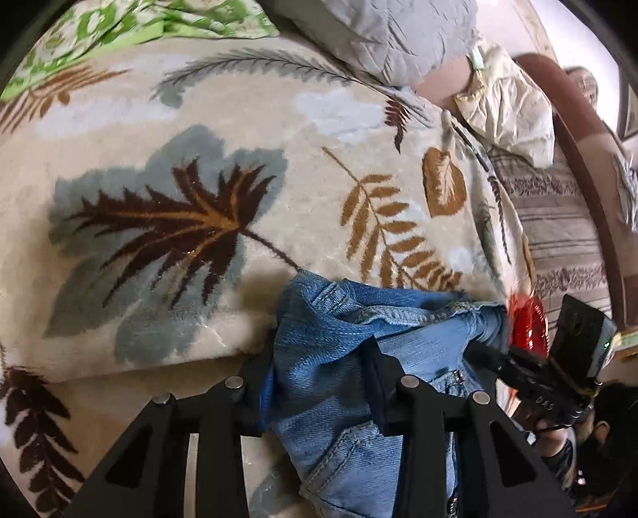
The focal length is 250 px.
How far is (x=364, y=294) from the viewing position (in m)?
0.134

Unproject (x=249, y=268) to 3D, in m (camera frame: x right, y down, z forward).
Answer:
(-0.035, -0.003, 0.123)

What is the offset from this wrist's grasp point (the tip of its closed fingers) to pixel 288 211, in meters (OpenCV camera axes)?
(-0.018, -0.073, 0.013)

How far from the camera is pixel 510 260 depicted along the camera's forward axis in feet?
1.242

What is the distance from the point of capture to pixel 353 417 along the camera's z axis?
91 mm

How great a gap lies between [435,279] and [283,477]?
0.204m

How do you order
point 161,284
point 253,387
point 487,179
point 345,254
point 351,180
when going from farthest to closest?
point 487,179
point 351,180
point 345,254
point 161,284
point 253,387

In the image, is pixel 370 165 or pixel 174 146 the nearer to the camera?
pixel 174 146

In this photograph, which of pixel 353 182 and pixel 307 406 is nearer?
pixel 307 406

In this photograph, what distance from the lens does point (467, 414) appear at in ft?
0.201

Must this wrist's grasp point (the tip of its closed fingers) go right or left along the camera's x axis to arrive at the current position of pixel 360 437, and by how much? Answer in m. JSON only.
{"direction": "right", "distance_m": 0.019}

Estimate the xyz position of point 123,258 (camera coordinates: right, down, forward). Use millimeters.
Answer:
(-91, -8, 88)

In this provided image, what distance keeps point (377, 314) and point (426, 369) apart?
0.057 m

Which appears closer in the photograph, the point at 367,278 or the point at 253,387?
the point at 253,387

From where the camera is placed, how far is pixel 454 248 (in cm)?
25.1

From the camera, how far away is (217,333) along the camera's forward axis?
3.91 inches

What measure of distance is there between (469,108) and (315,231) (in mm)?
585

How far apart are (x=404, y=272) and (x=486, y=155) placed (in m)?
0.573

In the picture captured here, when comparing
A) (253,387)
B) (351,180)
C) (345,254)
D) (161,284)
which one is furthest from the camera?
(351,180)

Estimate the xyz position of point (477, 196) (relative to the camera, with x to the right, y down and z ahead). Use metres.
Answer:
(0.270, -0.131, 0.334)

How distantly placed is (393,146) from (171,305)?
253 mm

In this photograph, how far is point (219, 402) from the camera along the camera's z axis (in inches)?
2.58

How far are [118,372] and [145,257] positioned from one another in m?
0.055

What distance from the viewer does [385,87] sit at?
0.259m

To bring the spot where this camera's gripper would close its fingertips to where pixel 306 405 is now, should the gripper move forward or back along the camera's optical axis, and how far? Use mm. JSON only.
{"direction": "back", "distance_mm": 37}

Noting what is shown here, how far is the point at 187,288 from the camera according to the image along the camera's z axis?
103 millimetres

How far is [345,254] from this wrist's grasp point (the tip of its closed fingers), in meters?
0.060
